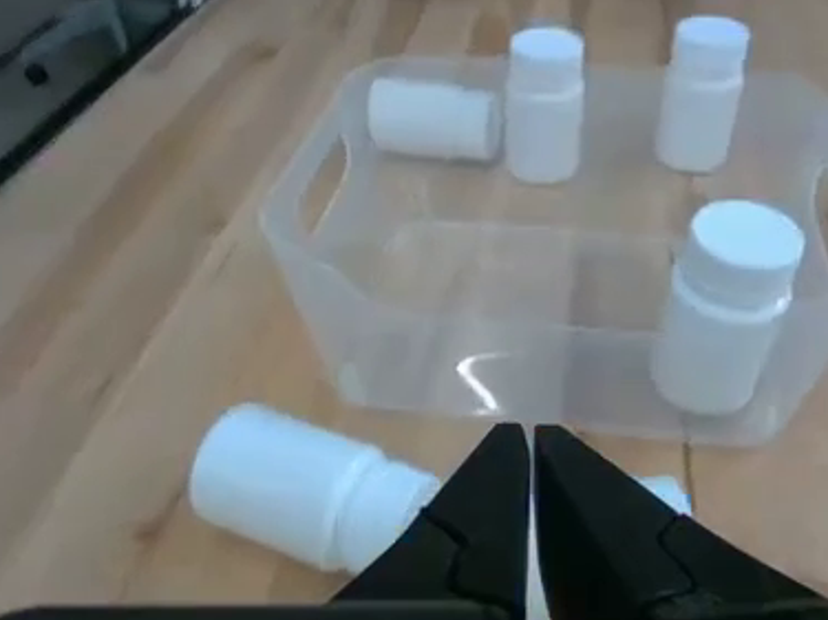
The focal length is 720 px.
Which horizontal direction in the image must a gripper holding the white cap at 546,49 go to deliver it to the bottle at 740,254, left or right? Right
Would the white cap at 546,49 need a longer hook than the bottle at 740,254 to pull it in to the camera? Yes
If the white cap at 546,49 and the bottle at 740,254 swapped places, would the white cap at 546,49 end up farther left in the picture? No
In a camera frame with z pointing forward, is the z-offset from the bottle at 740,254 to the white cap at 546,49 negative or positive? Positive
